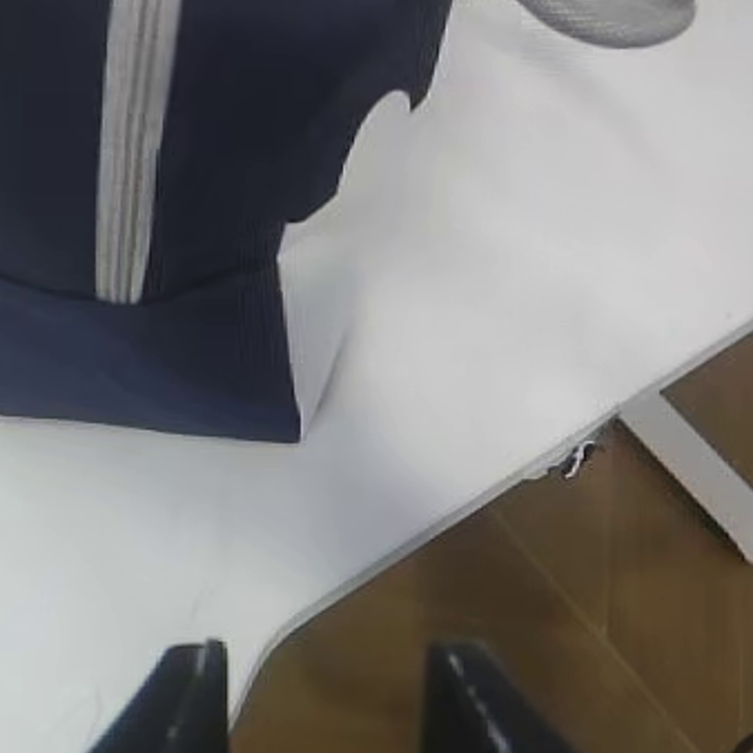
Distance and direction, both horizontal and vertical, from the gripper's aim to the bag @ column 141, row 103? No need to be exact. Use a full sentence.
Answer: Centering the claw on the bag means moving it 4 cm left and 5 cm up.
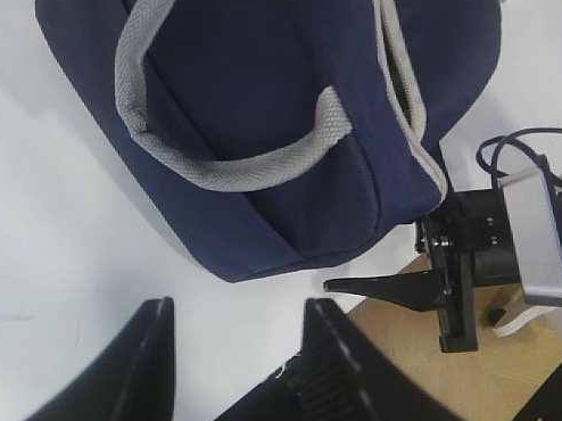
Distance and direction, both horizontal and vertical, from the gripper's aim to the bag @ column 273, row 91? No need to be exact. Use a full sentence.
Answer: Centering the claw on the bag means moving it 2 cm right and 2 cm up.
